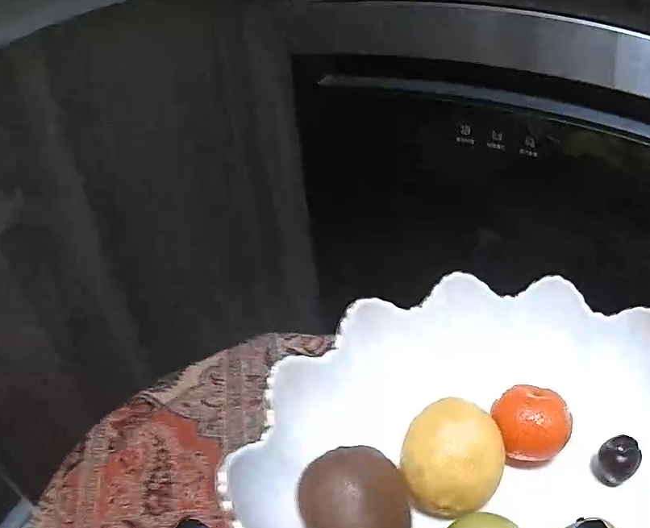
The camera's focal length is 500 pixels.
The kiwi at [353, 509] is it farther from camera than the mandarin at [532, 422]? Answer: No.
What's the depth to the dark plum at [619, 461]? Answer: It's roughly 215 mm from the lens.
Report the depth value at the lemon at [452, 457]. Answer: Roughly 210 mm.
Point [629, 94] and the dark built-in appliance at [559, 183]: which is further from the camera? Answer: It would be the dark built-in appliance at [559, 183].
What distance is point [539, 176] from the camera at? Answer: About 392 mm from the camera.
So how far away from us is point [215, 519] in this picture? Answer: 253 mm.
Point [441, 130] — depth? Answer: Its depth is about 420 mm.
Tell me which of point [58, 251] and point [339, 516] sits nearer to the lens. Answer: That's point [339, 516].
